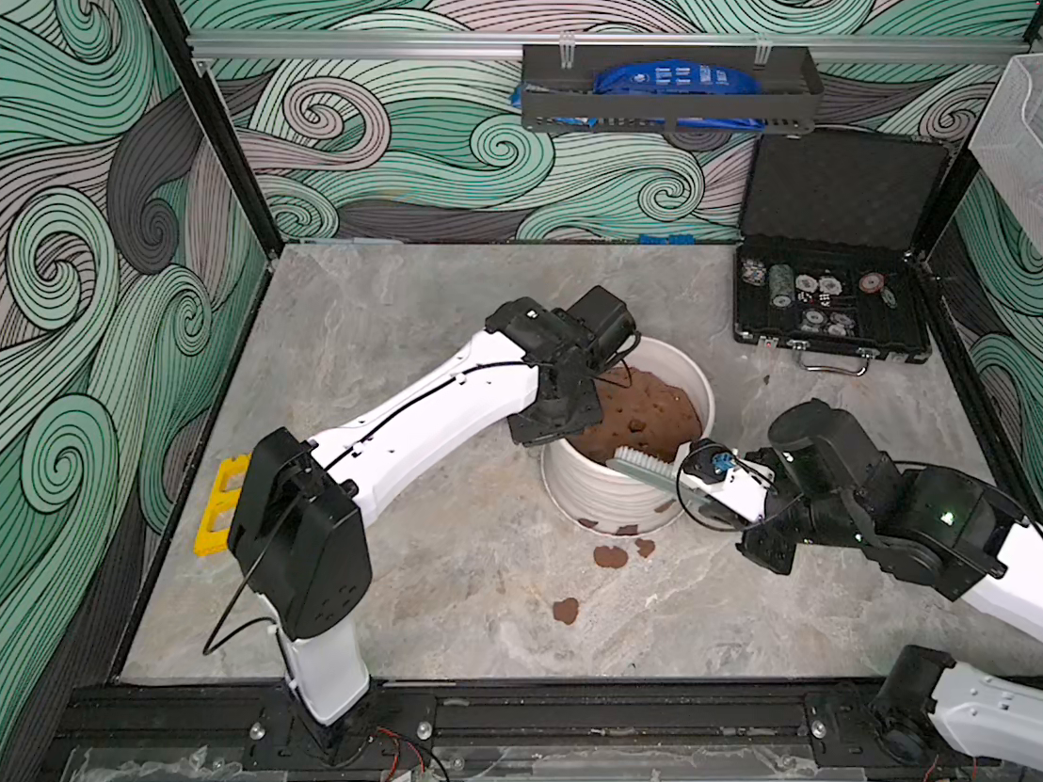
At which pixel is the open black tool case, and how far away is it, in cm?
(826, 271), 119.1 cm
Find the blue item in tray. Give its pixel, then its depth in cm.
(644, 77), 94.6 cm
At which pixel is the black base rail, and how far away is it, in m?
(707, 721), 0.775 m
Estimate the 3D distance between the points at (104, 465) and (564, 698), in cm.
61.4
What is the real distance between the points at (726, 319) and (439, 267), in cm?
50.4
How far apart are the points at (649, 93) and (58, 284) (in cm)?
73.7
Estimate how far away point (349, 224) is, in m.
1.239
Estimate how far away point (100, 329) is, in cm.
82.0
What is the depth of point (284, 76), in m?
1.021
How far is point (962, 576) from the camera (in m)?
0.475
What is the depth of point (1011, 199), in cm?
91.3
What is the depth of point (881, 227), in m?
1.140
